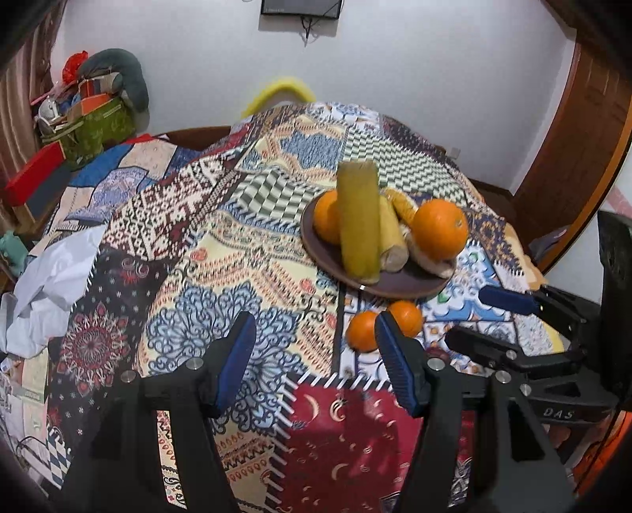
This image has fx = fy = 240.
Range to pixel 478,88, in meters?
1.058 m
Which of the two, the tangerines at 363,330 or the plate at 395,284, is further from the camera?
The plate
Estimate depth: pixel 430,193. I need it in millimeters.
389 mm
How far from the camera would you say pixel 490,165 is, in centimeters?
155.3 cm
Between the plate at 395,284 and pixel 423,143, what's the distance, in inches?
20.1 in
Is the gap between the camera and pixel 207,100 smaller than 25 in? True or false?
False
